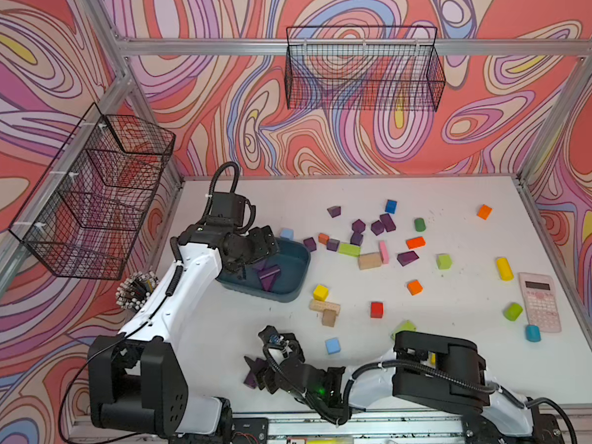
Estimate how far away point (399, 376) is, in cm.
51.8
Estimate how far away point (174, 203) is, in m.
1.219
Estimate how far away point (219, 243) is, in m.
0.582
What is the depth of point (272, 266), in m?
0.987
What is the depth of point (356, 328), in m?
0.906
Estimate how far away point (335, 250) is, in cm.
104.1
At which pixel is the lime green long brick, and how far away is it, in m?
(351, 249), 1.043 m
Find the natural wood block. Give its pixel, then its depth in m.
(366, 261), 1.010 m
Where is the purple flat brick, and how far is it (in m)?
(404, 258), 1.018 m
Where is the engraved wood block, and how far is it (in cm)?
(318, 305), 92.2 cm
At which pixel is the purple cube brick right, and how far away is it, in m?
(388, 223), 1.096 m
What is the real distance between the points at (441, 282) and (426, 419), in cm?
34.0
